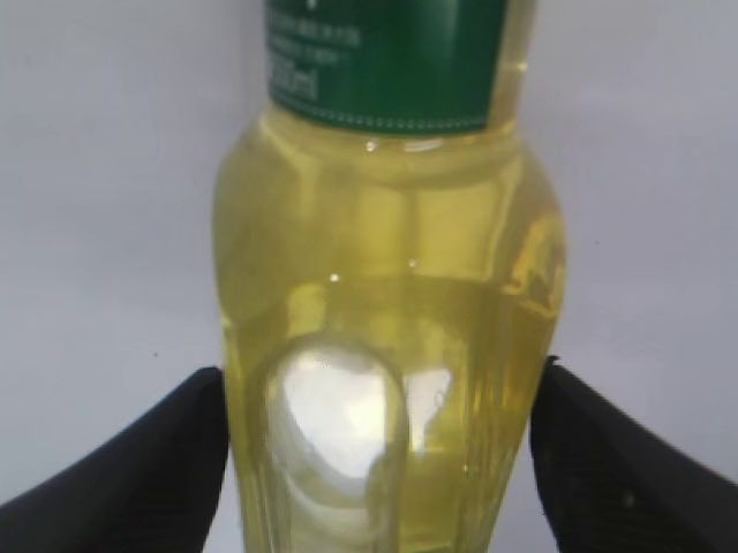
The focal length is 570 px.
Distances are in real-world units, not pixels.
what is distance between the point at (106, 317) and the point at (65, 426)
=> Approximately 55 millimeters
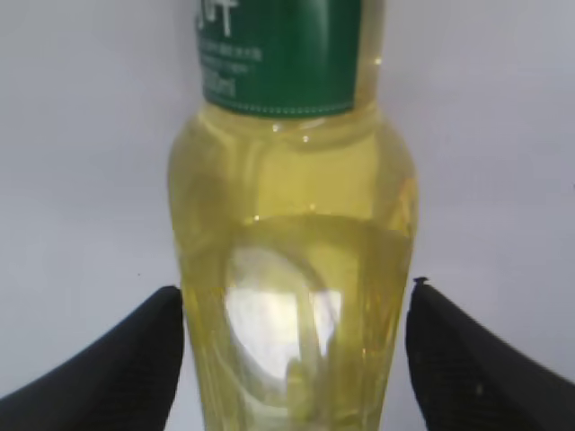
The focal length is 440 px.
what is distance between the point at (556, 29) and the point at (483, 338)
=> Approximately 96 millimeters
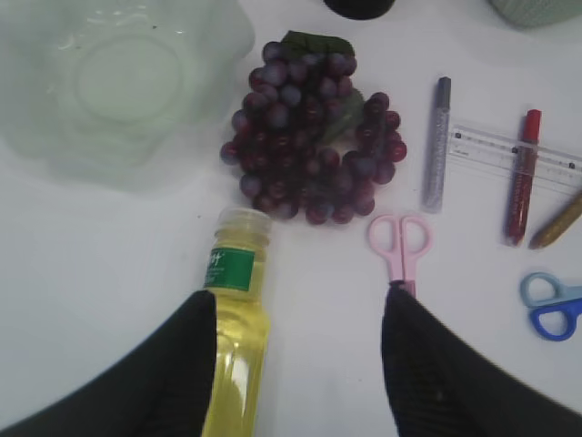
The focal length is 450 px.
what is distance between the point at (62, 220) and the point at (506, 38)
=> Approximately 438 millimeters
